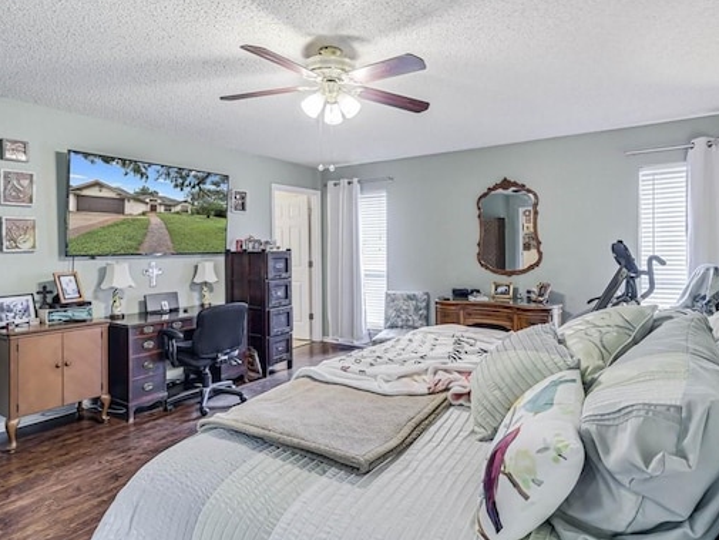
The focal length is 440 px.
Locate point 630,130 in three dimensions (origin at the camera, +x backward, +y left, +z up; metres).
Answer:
(-4.09, -2.64, 1.36)

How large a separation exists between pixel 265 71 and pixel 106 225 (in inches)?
88.2

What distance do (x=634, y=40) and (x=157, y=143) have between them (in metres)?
4.17

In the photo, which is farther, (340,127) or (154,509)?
(340,127)

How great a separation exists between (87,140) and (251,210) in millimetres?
1830

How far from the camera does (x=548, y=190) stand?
15.1 ft

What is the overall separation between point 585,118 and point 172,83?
341cm

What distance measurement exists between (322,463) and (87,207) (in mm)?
3644

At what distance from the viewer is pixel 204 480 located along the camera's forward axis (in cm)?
132

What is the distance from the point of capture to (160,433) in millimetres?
3505

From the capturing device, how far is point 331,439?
4.71 feet

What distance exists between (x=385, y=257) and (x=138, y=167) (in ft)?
9.91

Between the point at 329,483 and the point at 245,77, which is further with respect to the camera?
the point at 245,77

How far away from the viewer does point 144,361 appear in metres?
3.92

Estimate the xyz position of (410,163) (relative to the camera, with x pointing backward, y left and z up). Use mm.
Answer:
(-5613, -671, 1369)

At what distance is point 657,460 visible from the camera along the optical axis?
0.80m

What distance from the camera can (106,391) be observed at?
3859mm

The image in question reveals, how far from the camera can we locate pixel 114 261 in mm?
4290

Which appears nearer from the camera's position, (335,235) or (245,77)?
(245,77)

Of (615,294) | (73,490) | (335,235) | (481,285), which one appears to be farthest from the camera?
(335,235)

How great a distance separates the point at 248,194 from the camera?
5473 millimetres

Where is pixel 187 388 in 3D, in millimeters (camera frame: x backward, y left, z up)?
(-4550, 1678, -1161)

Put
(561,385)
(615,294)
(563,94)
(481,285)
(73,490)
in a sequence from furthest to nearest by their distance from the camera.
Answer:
1. (481,285)
2. (615,294)
3. (563,94)
4. (73,490)
5. (561,385)
